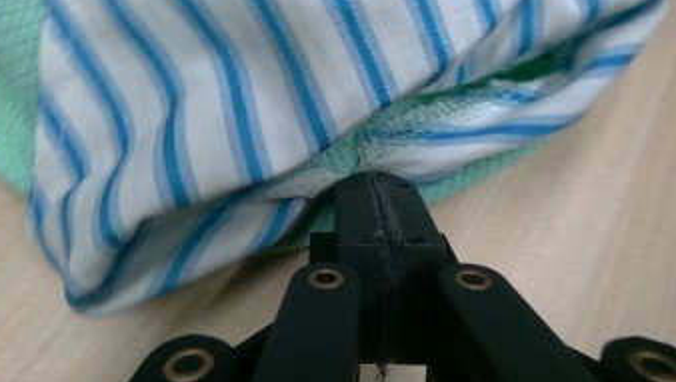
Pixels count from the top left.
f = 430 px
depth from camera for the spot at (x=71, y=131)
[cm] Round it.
8 centimetres
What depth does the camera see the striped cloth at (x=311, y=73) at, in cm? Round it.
9 centimetres
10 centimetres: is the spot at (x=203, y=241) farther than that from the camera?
no
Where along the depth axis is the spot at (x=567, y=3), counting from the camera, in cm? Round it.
9 centimetres
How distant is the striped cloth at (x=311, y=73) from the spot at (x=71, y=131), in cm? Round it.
5 centimetres
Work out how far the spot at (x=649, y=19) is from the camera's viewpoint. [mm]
103 millimetres
